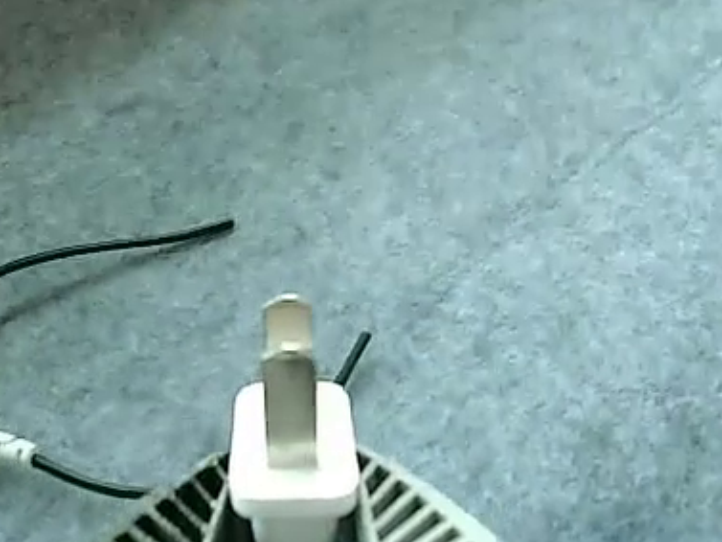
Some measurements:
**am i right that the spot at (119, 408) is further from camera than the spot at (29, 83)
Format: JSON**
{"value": false}

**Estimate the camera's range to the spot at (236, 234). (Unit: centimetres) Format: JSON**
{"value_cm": 32.7}

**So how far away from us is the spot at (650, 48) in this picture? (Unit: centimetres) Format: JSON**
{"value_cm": 40.5}

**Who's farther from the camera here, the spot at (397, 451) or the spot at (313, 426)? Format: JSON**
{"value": "spot at (397, 451)"}

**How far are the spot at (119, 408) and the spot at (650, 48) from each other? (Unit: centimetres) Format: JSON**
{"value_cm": 28.4}

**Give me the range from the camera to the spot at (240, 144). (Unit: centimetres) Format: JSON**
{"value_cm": 36.1}

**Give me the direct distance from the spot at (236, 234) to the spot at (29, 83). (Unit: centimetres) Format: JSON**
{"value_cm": 13.8}

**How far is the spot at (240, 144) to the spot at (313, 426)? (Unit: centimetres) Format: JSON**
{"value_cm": 26.5}

